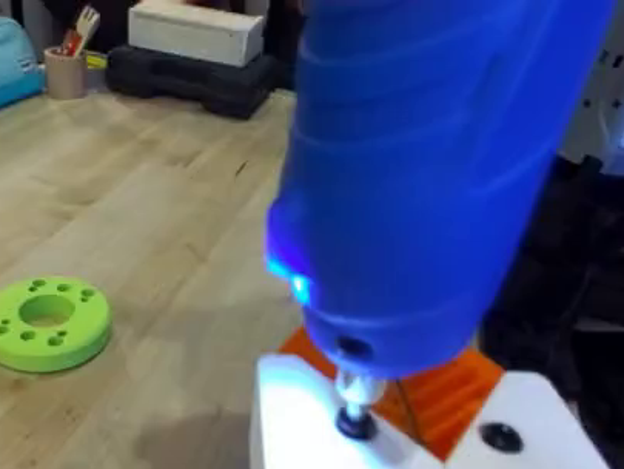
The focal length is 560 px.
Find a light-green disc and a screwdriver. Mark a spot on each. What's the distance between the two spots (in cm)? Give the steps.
Light-green disc: pixel (45, 324), depth ≈ 41.1 cm
Screwdriver: pixel (421, 170), depth ≈ 11.2 cm
Difference in the image plane ≈ 18.2 cm
Depth difference = 41.1 − 11.2 = 29.9 cm
Straight-line distance = √(difference in the image plane² + depth difference²) = √(18.2² + 29.9²) = 35.0 cm
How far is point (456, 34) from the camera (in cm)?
10.0
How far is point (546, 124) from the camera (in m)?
0.114
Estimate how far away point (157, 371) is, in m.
0.394
